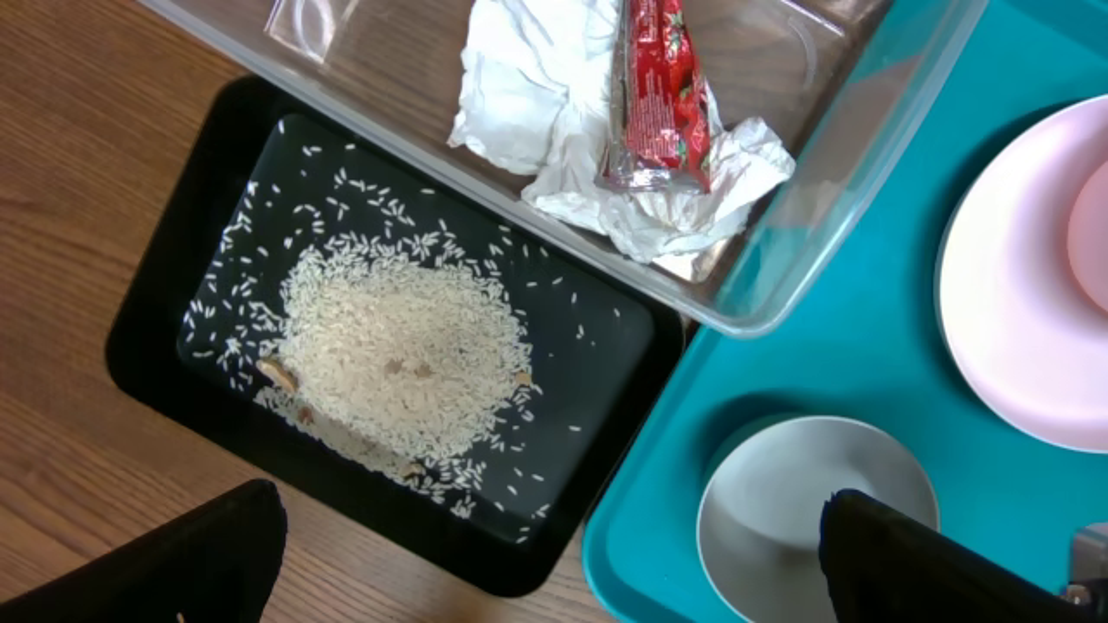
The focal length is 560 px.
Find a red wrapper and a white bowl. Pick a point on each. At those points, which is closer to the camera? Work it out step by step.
Red wrapper: at (660, 144), depth ≈ 25.7 cm
White bowl: at (805, 457), depth ≈ 32.3 cm
Compare the depths: 25.7 < 32.3
Answer: red wrapper
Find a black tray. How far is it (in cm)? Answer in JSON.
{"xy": [482, 556], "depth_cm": 33.2}
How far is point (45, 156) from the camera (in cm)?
32.8
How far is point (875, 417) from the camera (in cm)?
32.0
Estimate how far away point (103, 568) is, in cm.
6.3
